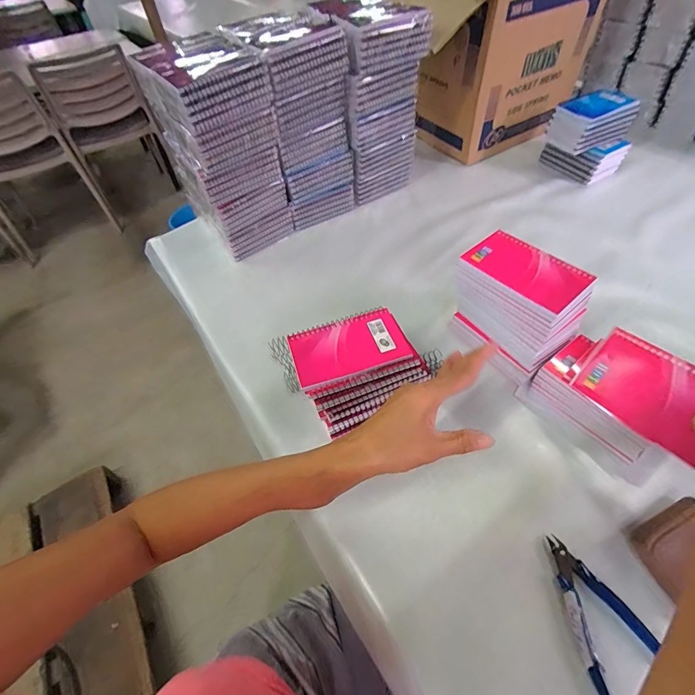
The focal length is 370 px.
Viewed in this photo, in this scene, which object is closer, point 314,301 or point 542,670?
point 542,670

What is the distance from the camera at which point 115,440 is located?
1.569m

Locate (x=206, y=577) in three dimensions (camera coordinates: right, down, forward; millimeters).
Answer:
(-449, 733, 1183)

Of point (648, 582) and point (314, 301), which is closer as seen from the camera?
point (648, 582)

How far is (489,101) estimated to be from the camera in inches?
29.99

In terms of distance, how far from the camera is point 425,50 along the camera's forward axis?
62.3 centimetres

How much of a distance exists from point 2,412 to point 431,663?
202.1 cm

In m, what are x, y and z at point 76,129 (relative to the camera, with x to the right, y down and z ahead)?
(-1.593, -1.283, 2.188)

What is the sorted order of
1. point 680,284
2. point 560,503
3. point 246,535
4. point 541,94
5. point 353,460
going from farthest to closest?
1. point 246,535
2. point 541,94
3. point 680,284
4. point 560,503
5. point 353,460

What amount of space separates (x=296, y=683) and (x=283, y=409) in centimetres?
30.4

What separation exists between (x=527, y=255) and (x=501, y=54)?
509mm

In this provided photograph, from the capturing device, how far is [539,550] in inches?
14.79

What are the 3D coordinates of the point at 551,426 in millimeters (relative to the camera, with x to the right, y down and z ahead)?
(253, 97, 460)

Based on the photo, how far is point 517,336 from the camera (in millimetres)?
444

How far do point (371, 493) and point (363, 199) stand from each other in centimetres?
59.3

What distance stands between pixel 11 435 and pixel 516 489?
201.6 cm

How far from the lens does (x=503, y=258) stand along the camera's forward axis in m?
0.449

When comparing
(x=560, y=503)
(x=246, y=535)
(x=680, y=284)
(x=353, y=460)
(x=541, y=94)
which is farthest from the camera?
(x=246, y=535)

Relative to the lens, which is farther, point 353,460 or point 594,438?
point 594,438

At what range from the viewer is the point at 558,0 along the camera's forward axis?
680 mm

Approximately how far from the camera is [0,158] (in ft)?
6.450

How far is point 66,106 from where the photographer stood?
2.081m

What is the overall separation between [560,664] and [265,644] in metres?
0.315
